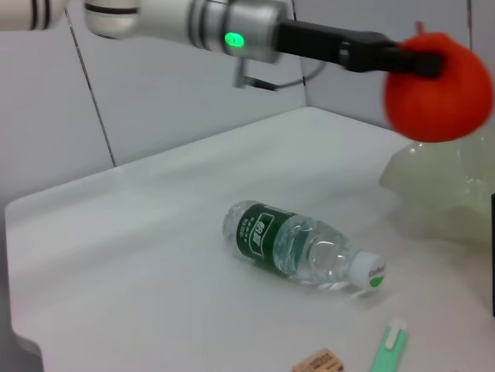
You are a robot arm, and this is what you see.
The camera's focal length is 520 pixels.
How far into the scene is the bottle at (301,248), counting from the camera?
0.483 m
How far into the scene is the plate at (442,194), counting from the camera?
0.605 m
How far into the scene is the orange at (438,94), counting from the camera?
0.434 m
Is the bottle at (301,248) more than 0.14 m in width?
nope
